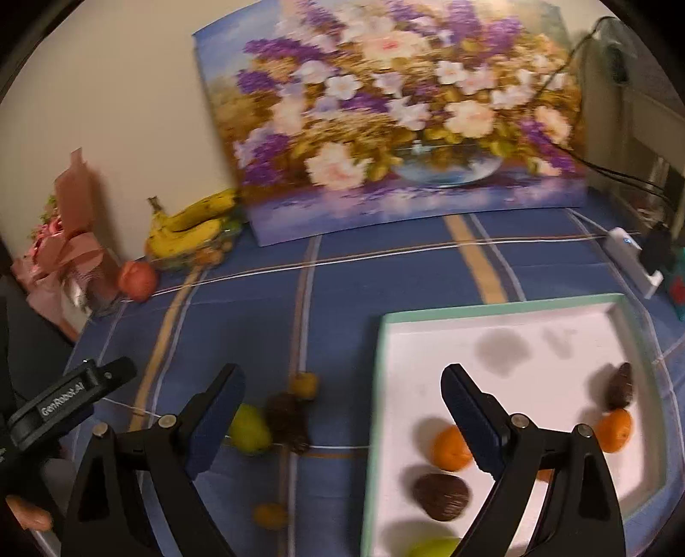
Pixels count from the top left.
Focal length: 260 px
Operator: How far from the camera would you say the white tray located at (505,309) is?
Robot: approx. 20.7 cm
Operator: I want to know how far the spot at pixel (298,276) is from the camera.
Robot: approx. 33.2 cm
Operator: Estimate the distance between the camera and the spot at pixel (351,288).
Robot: approx. 29.8 cm
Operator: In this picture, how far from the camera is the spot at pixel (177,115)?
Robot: approx. 30.5 cm
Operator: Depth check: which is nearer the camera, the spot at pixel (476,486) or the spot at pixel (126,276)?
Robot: the spot at pixel (476,486)
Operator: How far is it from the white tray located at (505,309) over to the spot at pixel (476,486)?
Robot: approx. 15.5 cm
